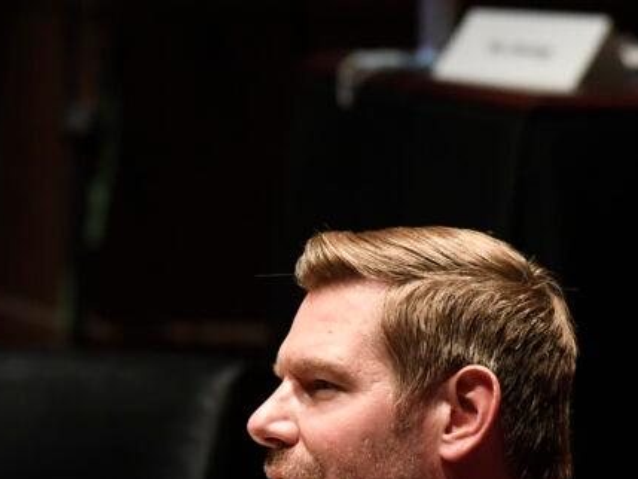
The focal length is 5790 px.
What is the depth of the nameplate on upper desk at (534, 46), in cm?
814.1
